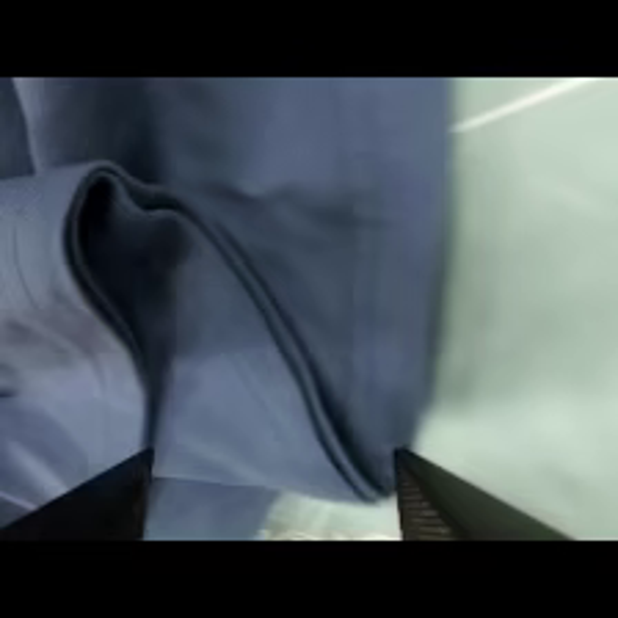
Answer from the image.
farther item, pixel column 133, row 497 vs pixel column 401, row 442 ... Pixel column 401, row 442
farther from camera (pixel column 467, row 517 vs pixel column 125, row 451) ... Pixel column 125, row 451
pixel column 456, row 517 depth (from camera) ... 0.15 meters
